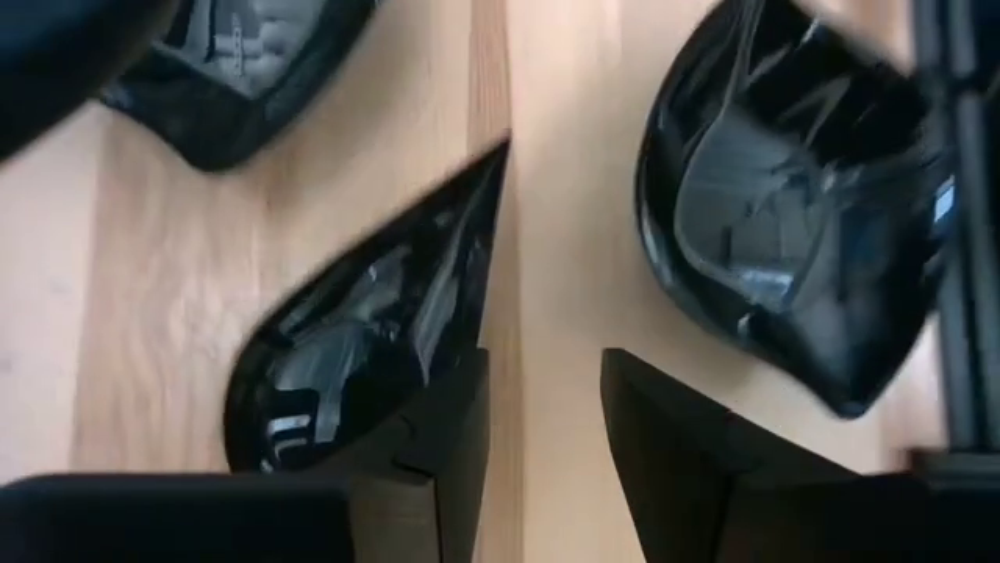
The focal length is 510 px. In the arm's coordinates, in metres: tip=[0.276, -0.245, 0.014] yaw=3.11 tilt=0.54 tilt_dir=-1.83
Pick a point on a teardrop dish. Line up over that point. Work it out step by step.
Teardrop dish: at (367, 330)
Going straight down, the gripper lands at: (530, 374)
Offset right in the picture ≈ -0.041 m
Offset up in the picture ≈ 0.011 m
Picture right, in the arm's axes = (cos(yaw), sin(yaw)) = (cos(3.11), sin(3.11)) = (-1.000, 0.032)
Picture up, in the arm's axes = (-sin(yaw), cos(yaw)) = (-0.032, -1.000)
Move = offset right * picture right + offset up * picture up = -0.041 * (-1.000, 0.032) + 0.011 * (-0.032, -1.000) = (0.041, -0.012) m
Goal = tip + move = (0.276, -0.245) + (0.041, -0.012) = (0.317, -0.257) m
Distance to move = sqrt(0.041^2 + (-0.012)^2) = 0.043 m
Already lined up (within 0.02 m)? 0.043 >= 0.02, so no
